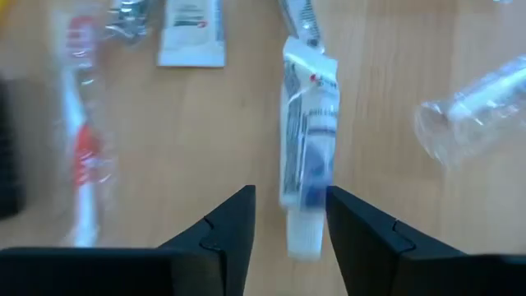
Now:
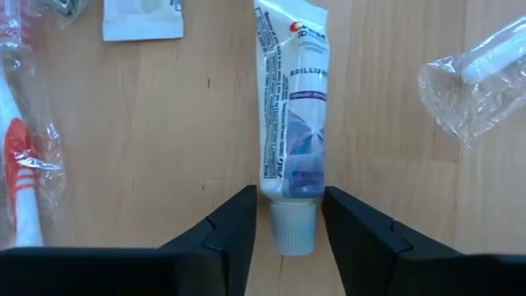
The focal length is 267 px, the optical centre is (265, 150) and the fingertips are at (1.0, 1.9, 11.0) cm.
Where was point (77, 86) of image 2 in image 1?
[134, 101]
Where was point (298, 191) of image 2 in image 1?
[312, 204]
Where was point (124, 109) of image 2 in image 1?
[171, 123]
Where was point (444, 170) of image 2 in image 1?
[430, 188]
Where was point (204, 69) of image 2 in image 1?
[240, 95]
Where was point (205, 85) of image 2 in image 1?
[240, 109]
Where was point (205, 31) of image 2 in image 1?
[242, 65]
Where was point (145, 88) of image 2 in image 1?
[190, 105]
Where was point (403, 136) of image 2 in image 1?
[398, 161]
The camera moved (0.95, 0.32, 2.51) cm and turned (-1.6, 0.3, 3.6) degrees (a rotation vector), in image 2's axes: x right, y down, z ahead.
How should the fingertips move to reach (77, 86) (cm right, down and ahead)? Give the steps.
Match in image 1: (134, 101)
Lens distortion: small
Without the rotation = (134, 101) rotated by (1.6, -0.3, -3.6) degrees = (129, 102)
Shift in x = 129 - 77 = 52 px
Pixels from centre = 129 - 265 = -136 px
Depth = (focal length * move right - pixels from centre * move ahead) / shift = (267 * 0.95 - (-136) * 2.51) / 52 = (253.65 - (-341.36)) / 52 = 595.01 / 52 = 11.4 cm
Right of the camera = (x - centre x) * depth / focal length = (77 - 265) * 11.4 / 267 = -8.0 cm
Down from the camera = (y - centre y) * depth / focal length = (86 - 150) * 11.4 / 267 = -2.7 cm
From the fingertips = (right, down, depth) - fingertips = (-8.0, -2.7, 11.4) - (1.0, 1.9, 11.0) = (-9.0, -4.6, 0.4) cm
If I closed now, would that point be between the fingertips? no
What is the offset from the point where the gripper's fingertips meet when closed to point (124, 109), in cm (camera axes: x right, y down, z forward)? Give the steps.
Match in image 1: (171, 123)
Lens distortion: small
Without the rotation = (171, 123) rotated by (1.6, -0.3, -3.6) degrees = (167, 121)
Shift in x = 167 - 124 = 43 px
Pixels from centre = 167 - 265 = -98 px
Depth = (focal length * move right - pixels from centre * move ahead) / shift = (267 * 0.95 - (-98) * 2.51) / 43 = (253.65 - (-245.98)) / 43 = 499.63 / 43 = 11.6 cm
Right of the camera = (x - centre x) * depth / focal length = (124 - 265) * 11.6 / 267 = -6.1 cm
Down from the camera = (y - centre y) * depth / focal length = (109 - 150) * 11.6 / 267 = -1.8 cm
From the fingertips = (right, down, depth) - fingertips = (-6.1, -1.8, 11.6) - (1.0, 1.9, 11.0) = (-7.1, -3.7, 0.6) cm
If I closed now, would that point be between the fingertips? no
